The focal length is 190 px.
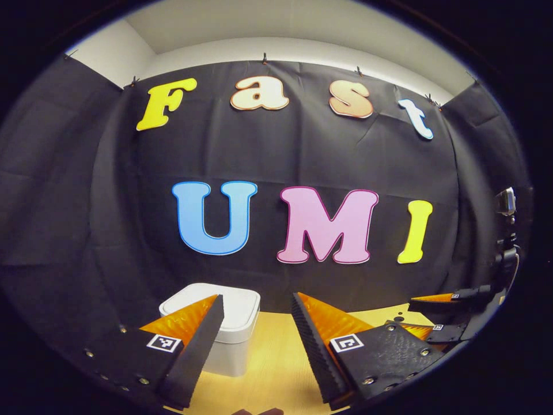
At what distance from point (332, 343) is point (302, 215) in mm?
584

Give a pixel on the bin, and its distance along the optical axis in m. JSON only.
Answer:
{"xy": [228, 340], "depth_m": 0.267}

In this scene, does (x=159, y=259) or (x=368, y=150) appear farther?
(x=159, y=259)

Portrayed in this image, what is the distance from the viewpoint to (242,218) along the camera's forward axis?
65.3 centimetres

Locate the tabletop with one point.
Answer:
(280, 369)

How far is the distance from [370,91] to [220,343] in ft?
3.68

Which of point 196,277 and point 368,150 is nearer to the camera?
point 368,150

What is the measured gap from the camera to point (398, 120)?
572 mm

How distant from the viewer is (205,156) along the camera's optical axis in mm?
648

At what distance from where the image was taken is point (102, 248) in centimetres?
54.6

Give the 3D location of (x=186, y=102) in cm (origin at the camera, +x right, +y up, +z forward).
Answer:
(-38.8, 55.0, 63.7)

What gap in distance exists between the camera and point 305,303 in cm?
12.6

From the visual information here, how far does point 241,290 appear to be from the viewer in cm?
45.9

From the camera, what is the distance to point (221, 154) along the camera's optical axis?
25.73 inches

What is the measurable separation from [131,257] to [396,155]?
4.181 ft

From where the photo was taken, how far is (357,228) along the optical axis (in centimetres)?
63.1

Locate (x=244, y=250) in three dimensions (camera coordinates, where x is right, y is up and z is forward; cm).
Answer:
(-12.0, -18.6, 67.6)

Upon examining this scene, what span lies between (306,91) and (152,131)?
0.71 meters
